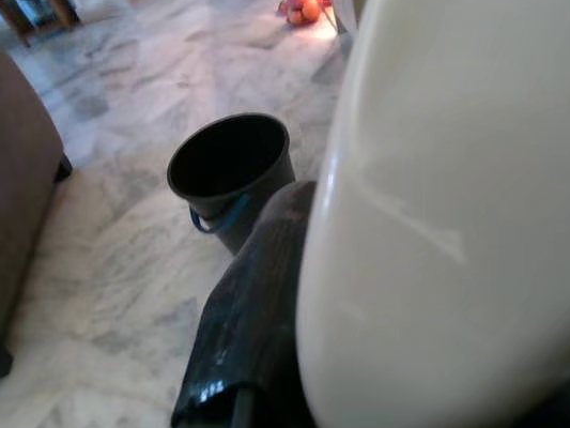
Q: Is it more than 3 cm from the camera to the surface at (432,136)? Yes or no?
A: Yes.
Q: Camera distance of the surface at (203,223)? Tell me briefly.
A: About 102.9 cm from the camera.
Q: Give an estimate of the distance between the surface at (411,13) and the surface at (514,331). Tell me briefly.
A: Around 4.7 cm.
Q: Please tell me the depth of the surface at (70,388) as seen from the camera. Tell me briefly.
A: It's about 99.4 cm away.
